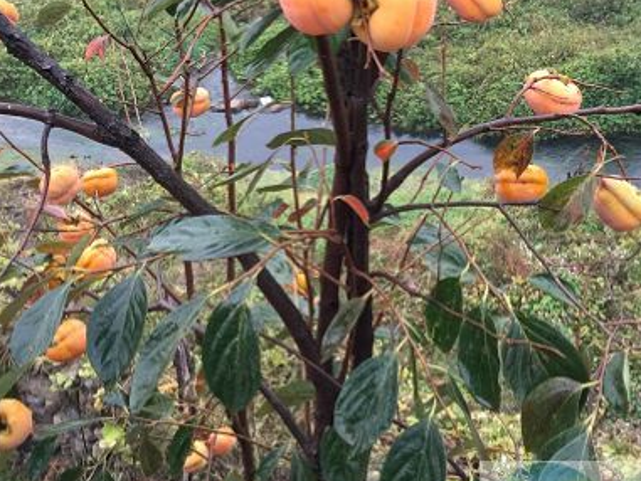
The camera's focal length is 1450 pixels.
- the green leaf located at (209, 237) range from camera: 1.026 meters
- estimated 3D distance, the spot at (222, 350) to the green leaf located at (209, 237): 0.103 meters
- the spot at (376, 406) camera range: 1.064 meters
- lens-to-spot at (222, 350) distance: 1.077 meters
